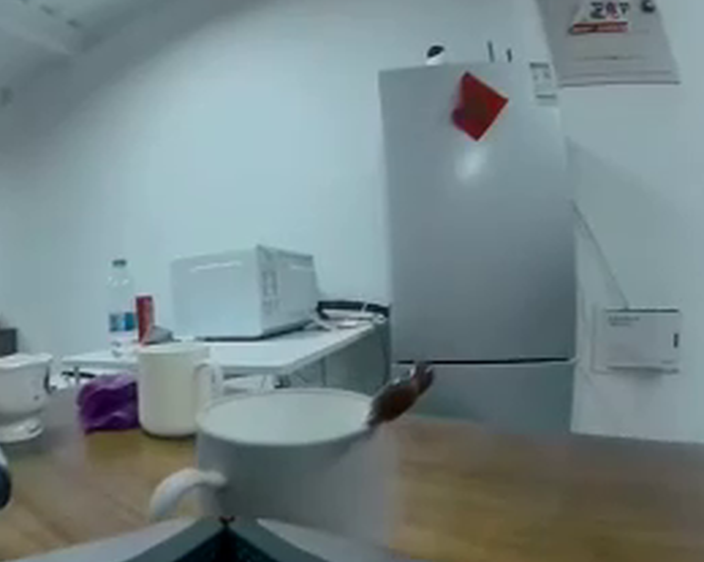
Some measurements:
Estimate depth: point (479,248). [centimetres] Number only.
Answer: 111.6
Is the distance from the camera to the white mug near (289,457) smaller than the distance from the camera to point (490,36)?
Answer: yep
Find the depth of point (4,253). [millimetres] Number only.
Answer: 2357
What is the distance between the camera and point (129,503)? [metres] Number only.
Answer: 0.235
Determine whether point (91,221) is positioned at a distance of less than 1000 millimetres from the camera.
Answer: nope
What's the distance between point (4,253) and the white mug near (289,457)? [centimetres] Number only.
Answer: 338.3
